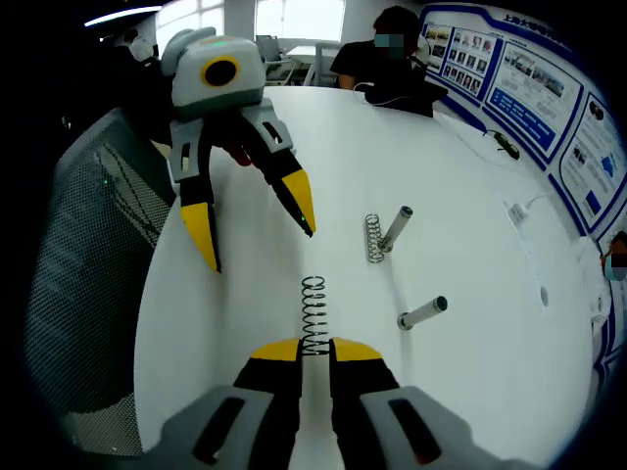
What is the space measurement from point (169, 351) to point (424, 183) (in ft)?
1.252

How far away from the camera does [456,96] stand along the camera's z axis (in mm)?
1884

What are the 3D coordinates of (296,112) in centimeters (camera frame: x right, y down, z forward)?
(-4.3, -28.0, 38.0)

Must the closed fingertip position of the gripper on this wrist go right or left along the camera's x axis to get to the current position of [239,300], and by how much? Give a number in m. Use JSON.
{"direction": "left", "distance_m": 0.071}

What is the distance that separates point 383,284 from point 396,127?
0.374 metres

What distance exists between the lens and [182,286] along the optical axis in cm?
16.6

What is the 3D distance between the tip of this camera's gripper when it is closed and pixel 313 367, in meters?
0.041

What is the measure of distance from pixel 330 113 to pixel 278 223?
32.5cm

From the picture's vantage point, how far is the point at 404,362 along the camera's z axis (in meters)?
0.146

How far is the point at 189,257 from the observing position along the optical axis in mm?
183

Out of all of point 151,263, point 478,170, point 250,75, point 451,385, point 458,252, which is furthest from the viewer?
point 478,170

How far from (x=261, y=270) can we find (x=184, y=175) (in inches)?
4.17

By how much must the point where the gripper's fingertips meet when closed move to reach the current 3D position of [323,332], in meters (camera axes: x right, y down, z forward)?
(0.001, 0.005, 0.018)

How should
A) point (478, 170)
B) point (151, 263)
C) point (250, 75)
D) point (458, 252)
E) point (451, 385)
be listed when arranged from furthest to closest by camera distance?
point (478, 170), point (458, 252), point (151, 263), point (451, 385), point (250, 75)

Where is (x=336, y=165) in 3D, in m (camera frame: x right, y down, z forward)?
(0.028, -0.107, 0.276)

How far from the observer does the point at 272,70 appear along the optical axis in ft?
5.269

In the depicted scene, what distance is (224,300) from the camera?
0.540 feet

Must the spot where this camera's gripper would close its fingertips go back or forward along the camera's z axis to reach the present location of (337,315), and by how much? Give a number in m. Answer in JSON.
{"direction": "forward", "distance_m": 0.041}

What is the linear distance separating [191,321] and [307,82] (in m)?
2.019

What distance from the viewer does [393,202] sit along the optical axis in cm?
24.7

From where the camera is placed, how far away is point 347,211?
231 millimetres

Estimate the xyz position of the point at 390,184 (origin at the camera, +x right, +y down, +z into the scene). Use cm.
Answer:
(10.2, -8.0, 26.6)

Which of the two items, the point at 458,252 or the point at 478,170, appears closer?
the point at 458,252

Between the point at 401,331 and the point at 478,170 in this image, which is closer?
the point at 401,331

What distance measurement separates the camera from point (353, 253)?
201mm

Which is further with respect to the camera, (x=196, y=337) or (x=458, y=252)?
(x=458, y=252)

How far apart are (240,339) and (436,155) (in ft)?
1.452
